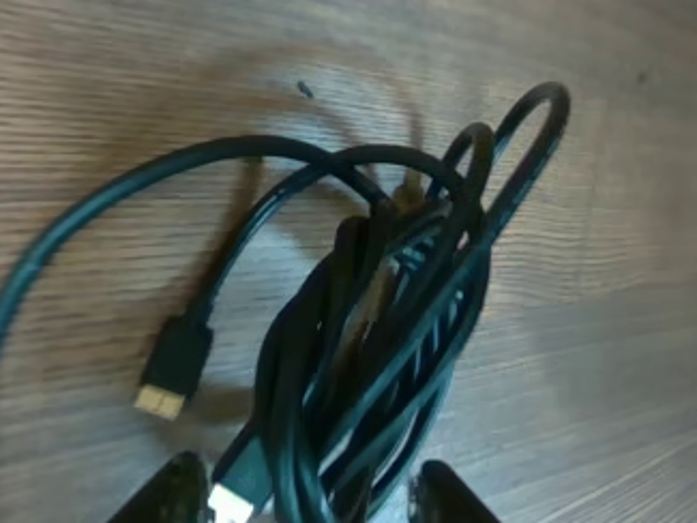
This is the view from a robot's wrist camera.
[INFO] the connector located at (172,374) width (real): 0.015 m.
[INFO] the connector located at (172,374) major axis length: 0.029 m.
